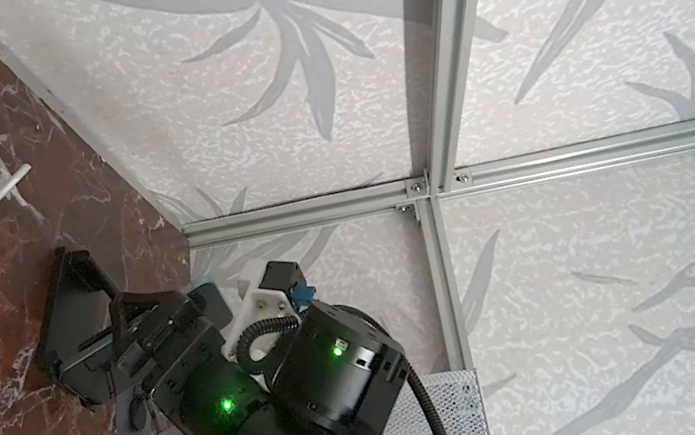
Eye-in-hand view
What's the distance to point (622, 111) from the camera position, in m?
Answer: 0.839 metres
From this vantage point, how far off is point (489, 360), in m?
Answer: 0.833 metres
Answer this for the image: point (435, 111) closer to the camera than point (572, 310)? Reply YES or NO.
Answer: YES
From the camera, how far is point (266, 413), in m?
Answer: 0.363 metres
